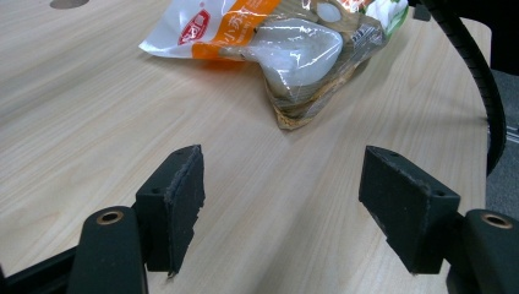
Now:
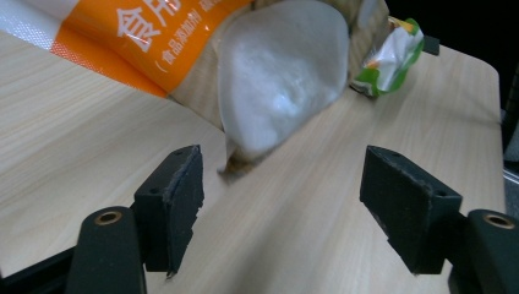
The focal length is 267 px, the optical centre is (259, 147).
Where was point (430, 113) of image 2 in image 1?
[418, 70]
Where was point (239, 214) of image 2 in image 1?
[246, 161]
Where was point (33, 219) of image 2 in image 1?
[87, 173]
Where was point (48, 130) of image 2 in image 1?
[90, 111]
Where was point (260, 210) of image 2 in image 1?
[263, 156]
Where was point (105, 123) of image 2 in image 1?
[133, 102]
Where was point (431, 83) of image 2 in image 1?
[421, 45]
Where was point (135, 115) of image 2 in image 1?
[156, 95]
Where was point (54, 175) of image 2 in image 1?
[98, 143]
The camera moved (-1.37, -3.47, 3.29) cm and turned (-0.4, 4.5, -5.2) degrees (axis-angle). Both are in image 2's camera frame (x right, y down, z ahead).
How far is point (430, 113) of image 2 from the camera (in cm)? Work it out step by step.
Match in image 1: (418, 70)
Lens distortion: small
With the camera's turn undone = (418, 70) rotated by (0.4, -4.5, 5.2) degrees = (397, 85)
Shift in x = 397 - 430 = -33 px
Pixels from centre = 397 - 259 = 138 px
Depth = (focal length · move right - pixels from centre · move ahead) / shift = (267 · (-1.37) - 138 · 3.29) / (-33) = (-365.79 - 454.02) / (-33) = -819.81 / (-33) = 24.8 cm
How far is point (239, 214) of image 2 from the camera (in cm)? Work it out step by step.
Match in image 1: (246, 161)
Lens distortion: small
With the camera's turn undone = (246, 161) rotated by (0.4, -4.5, 5.2) degrees = (224, 157)
Shift in y = 157 - 214 = -57 px
Pixels from centre = 157 - 147 = 10 px
Depth = (focal length · move down - pixels from centre · move ahead) / shift = (267 · (-3.47) - 10 · 3.29) / (-57) = (-926.49 - 32.9) / (-57) = -959.39 / (-57) = 16.8 cm
